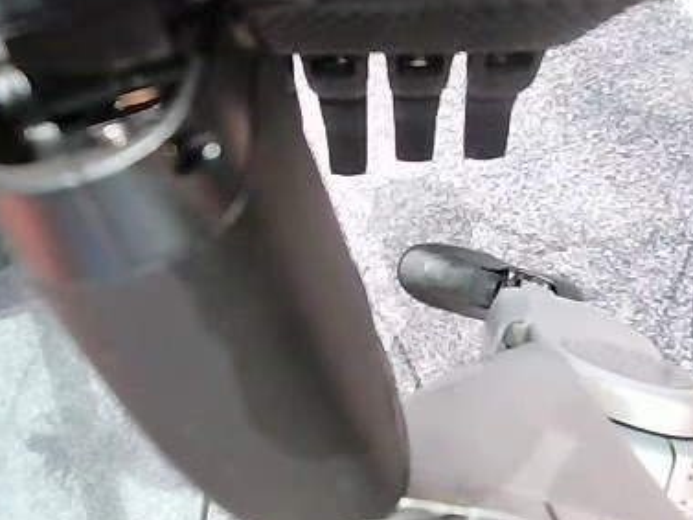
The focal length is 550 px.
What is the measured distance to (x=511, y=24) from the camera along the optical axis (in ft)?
0.22

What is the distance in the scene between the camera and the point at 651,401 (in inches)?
10.85

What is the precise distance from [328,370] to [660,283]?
0.55 metres

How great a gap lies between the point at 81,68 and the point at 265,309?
3.6 centimetres

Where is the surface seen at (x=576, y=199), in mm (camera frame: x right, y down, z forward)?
(237, -64, 567)

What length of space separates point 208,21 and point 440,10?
2.6 centimetres

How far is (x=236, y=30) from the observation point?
61 mm

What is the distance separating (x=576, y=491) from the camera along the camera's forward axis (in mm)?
161

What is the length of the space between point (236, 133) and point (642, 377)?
29.0 centimetres

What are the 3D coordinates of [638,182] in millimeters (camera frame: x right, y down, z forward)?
(297, -80, 555)

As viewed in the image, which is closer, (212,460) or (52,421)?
(212,460)

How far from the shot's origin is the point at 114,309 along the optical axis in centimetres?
6.8

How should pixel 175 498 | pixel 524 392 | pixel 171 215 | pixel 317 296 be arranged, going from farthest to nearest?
pixel 175 498
pixel 524 392
pixel 317 296
pixel 171 215

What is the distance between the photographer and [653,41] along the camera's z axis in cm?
55.6

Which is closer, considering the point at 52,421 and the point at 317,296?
the point at 317,296

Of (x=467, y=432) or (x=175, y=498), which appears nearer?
(x=467, y=432)

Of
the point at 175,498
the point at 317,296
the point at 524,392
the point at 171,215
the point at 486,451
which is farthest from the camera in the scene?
the point at 175,498

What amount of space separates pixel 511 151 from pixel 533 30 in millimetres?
543

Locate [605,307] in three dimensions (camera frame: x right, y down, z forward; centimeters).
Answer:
(25.9, 4.6, 55.9)

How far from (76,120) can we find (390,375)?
0.08 meters

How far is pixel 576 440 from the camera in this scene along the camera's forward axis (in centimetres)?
19.2

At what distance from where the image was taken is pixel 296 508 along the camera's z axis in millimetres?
114

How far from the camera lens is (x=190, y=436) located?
9.0cm
